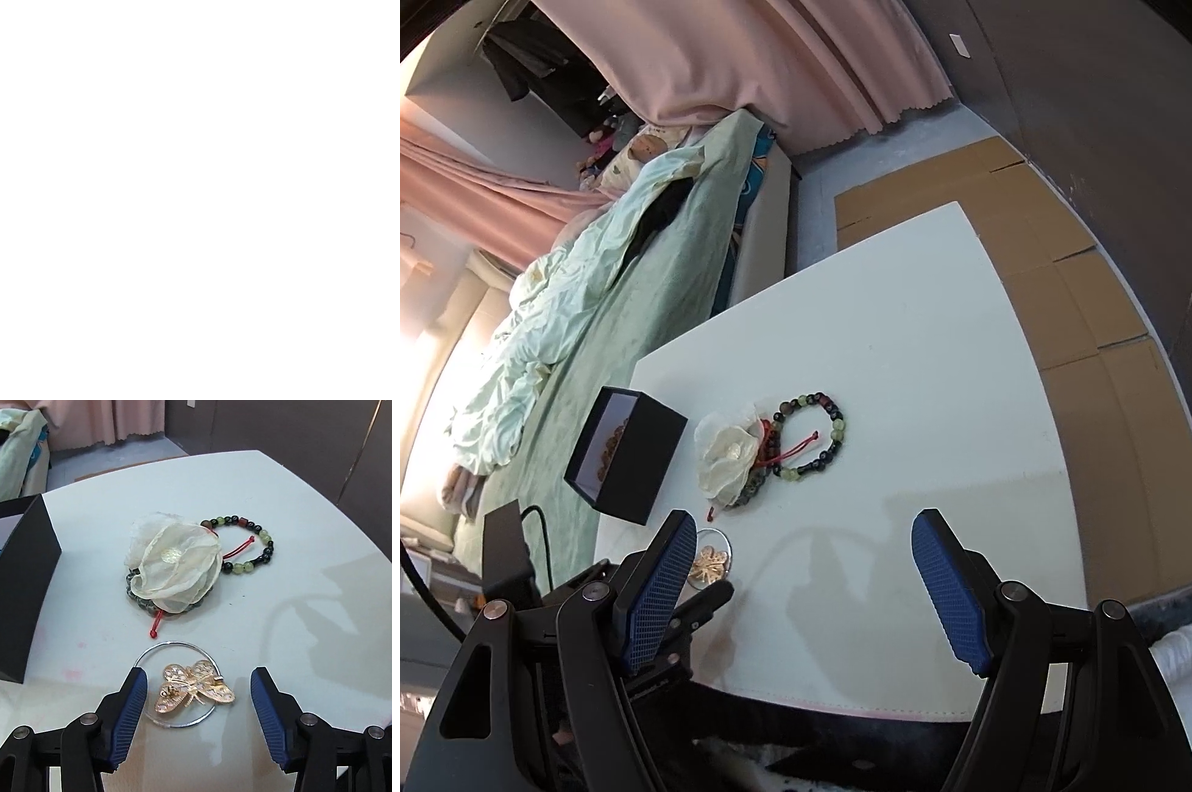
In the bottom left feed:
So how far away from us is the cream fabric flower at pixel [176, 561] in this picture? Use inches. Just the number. 6.0
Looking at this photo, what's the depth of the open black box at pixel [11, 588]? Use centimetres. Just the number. 10.9
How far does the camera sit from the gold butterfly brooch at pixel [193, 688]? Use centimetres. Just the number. 12.2
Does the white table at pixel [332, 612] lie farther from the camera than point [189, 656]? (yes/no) yes
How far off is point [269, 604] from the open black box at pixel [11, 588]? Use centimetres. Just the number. 16.4
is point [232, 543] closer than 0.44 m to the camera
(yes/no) yes
